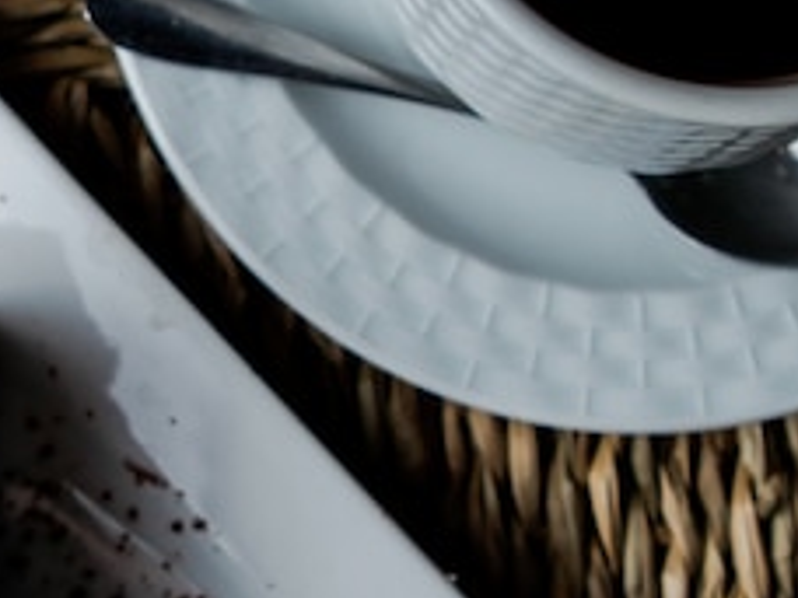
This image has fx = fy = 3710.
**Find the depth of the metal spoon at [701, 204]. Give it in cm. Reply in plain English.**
52 centimeters from the camera.

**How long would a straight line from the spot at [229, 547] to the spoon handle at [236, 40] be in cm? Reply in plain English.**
Looks like 8 centimeters.

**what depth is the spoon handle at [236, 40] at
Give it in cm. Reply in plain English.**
52 centimeters from the camera.

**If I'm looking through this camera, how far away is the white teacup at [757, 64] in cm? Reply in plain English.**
Close to 49 centimeters.

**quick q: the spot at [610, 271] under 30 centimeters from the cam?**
No.

